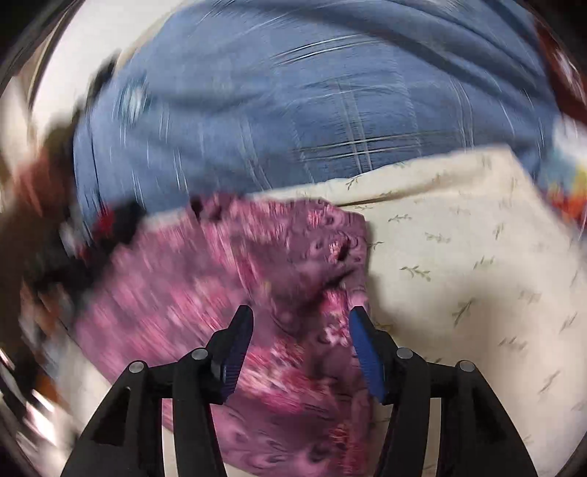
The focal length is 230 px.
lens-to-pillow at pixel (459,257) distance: 152 mm
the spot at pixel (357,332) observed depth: 100 mm
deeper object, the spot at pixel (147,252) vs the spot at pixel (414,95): The spot at pixel (147,252)
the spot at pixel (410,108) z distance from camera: 204 mm
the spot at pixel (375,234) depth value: 209 mm
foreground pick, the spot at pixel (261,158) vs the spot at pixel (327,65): The spot at pixel (327,65)
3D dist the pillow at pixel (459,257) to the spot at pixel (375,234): 84 mm
